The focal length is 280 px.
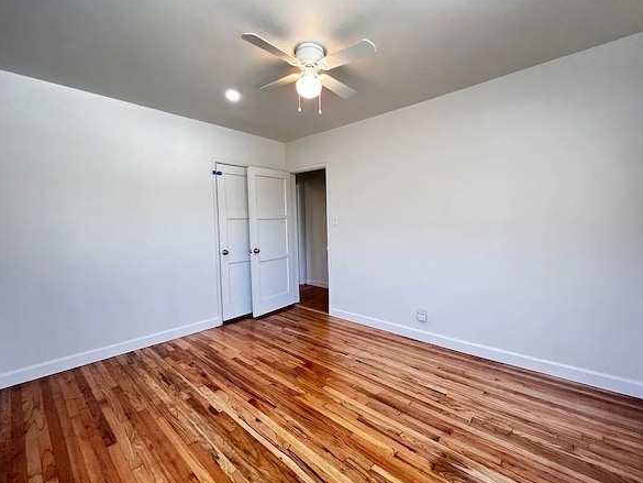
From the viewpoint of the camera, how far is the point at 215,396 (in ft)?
7.39

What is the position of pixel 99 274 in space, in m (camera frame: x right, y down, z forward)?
(-2.22, 0.33, 2.92)

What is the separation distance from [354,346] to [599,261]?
2268 millimetres

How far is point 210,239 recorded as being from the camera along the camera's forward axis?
375 centimetres

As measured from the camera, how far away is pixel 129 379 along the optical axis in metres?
2.55

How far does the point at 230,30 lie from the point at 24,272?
105 inches

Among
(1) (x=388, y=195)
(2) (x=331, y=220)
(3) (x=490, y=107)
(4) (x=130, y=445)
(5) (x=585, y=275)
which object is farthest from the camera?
(2) (x=331, y=220)

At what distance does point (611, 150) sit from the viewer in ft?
6.63

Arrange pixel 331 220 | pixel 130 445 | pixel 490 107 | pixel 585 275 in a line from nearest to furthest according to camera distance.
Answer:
pixel 130 445 → pixel 585 275 → pixel 490 107 → pixel 331 220

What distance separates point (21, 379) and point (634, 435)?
15.2ft

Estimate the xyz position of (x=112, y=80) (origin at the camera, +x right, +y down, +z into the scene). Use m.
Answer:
(-1.84, -1.42, 2.57)

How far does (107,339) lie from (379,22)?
3.71 meters

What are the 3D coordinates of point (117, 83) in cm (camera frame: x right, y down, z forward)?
(-183, -142, 261)

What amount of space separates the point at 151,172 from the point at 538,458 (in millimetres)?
4079

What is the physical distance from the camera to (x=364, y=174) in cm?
357

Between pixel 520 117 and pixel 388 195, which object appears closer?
pixel 520 117

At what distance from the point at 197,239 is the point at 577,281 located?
3.92 metres

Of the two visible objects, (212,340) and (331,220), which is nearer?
(212,340)

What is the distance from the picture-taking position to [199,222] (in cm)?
364

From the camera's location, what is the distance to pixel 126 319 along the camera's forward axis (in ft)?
10.2

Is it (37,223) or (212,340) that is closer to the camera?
(37,223)

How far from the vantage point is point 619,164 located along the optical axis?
2000 mm

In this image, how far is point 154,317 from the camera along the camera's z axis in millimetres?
3288
